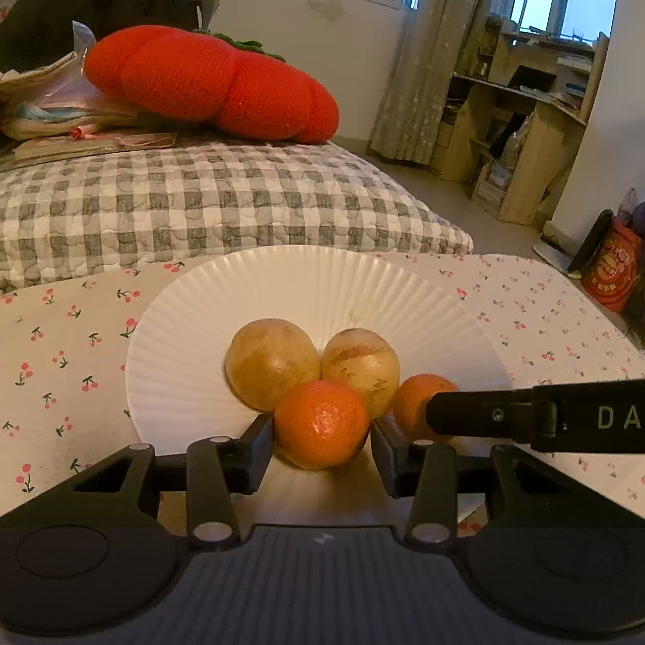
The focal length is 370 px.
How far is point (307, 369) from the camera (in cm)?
18.0
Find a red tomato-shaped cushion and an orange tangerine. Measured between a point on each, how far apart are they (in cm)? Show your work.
Red tomato-shaped cushion: at (215, 84), depth ~ 30.1 cm
Orange tangerine: at (322, 424), depth ~ 13.9 cm
Gap in the image plane ~ 31.4 cm
Depth gap = 30.1 - 13.9 = 16.2 cm
Distance = sqrt(gap in the image plane**2 + depth gap**2) = sqrt(31.4**2 + 16.2**2) = 35.3 cm
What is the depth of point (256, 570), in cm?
5.1
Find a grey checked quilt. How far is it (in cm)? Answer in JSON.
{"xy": [175, 203], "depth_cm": 27.5}
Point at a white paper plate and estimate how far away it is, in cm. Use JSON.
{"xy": [314, 287], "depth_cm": 25.2}
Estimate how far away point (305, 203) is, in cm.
32.2
